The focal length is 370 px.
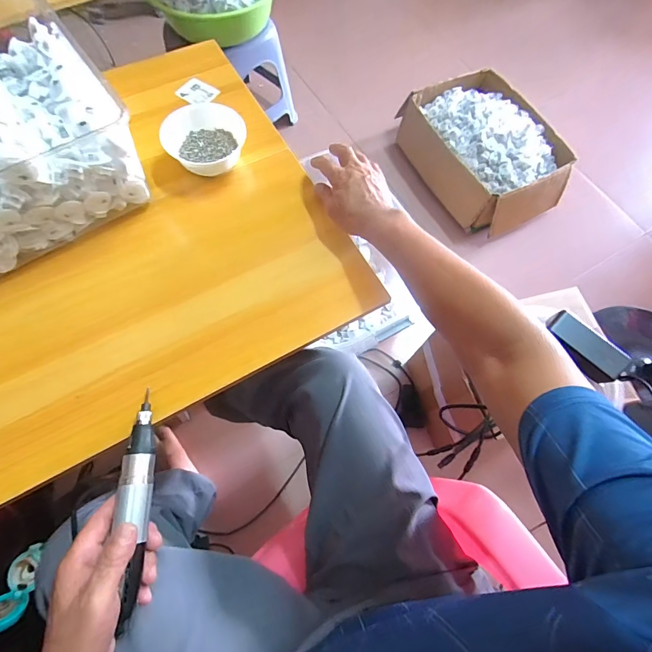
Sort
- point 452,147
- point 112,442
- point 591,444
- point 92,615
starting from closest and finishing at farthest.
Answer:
point 591,444, point 92,615, point 112,442, point 452,147

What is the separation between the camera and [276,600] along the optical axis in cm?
45.6

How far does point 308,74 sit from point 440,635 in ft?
7.484

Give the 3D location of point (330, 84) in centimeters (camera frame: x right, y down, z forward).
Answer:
(2.5, -129.4, 196.1)

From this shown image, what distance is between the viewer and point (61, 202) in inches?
16.86

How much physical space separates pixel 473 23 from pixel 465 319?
1927 millimetres

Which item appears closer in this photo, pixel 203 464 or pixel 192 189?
pixel 192 189

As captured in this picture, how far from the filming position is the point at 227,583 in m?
0.433

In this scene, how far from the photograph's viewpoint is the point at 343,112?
2.066 meters

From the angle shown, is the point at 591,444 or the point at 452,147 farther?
the point at 452,147

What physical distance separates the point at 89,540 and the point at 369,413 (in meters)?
0.310

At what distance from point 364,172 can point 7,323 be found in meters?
0.508

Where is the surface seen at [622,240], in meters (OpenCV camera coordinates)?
(0.816, -0.237, 1.009)

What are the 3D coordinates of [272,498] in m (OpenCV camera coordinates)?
(-0.125, 0.401, 0.852)

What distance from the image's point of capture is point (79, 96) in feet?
1.451

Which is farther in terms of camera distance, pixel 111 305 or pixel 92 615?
pixel 111 305

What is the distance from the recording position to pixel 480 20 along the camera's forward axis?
161.5 centimetres

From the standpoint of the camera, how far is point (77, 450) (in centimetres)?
41.8

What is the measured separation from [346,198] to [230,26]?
67.7 cm

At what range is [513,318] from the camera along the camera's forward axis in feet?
1.041

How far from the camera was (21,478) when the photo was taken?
1.307ft

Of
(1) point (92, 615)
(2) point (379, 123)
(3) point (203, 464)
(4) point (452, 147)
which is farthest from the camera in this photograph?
(2) point (379, 123)

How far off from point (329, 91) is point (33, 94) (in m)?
1.872
